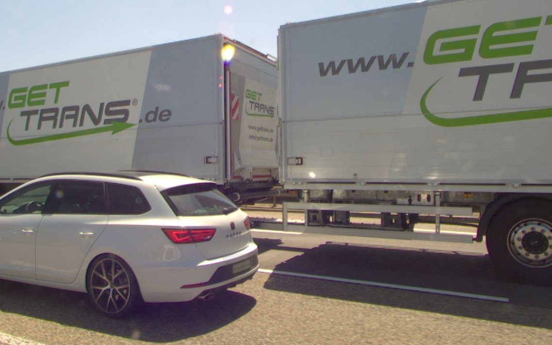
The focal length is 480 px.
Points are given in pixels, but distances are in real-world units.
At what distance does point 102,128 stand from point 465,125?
252 inches

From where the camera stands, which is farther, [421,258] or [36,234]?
[421,258]

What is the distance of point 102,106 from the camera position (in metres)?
9.15

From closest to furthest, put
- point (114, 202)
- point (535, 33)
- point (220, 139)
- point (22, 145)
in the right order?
point (114, 202) < point (535, 33) < point (220, 139) < point (22, 145)

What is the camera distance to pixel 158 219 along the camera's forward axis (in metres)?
4.56

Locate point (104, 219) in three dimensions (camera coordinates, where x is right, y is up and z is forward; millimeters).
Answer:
(-1776, -468, 4768)

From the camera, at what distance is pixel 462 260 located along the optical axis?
8163mm

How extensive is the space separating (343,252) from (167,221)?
15.2ft

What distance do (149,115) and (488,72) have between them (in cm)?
550

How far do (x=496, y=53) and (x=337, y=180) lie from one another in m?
2.57

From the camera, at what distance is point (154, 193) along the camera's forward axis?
4.72 metres

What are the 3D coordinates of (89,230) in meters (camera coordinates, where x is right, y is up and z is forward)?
(-1.93, -0.58, 4.75)

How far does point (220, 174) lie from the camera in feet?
26.5

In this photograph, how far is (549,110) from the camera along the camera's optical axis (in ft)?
20.7

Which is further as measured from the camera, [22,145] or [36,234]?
[22,145]

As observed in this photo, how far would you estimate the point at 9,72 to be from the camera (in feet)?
32.8

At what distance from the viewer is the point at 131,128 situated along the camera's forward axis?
883cm

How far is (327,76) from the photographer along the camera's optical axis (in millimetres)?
7383

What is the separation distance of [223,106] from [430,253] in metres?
4.32

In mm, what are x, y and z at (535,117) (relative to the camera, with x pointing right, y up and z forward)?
(3126, 658, 6376)

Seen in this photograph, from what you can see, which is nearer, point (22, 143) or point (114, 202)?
point (114, 202)

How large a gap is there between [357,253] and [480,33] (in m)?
3.82

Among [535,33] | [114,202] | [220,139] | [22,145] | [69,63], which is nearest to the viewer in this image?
[114,202]
